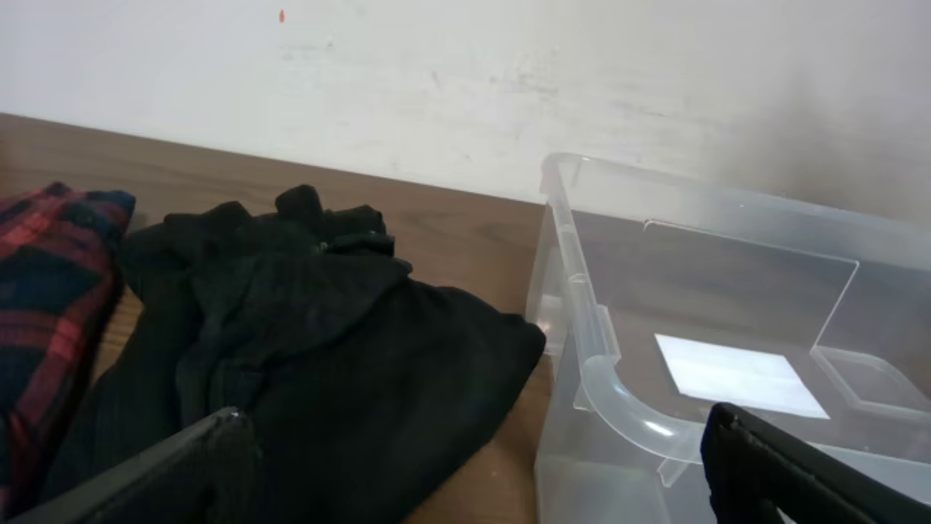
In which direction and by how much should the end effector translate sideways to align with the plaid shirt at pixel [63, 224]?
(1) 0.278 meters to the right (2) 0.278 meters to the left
(2)
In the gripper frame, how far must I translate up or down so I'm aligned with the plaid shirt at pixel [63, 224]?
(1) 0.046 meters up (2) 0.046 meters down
(2)
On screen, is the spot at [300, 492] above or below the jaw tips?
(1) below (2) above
(1)
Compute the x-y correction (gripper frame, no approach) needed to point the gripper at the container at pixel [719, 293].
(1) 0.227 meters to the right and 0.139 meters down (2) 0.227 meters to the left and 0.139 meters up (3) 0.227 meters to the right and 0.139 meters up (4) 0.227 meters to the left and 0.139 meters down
(1)
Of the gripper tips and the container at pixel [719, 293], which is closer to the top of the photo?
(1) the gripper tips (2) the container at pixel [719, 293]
(2)
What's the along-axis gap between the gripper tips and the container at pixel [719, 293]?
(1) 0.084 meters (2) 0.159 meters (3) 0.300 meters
(3)
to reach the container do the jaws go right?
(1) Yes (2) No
(1)
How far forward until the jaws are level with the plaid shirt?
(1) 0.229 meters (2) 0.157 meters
(1)
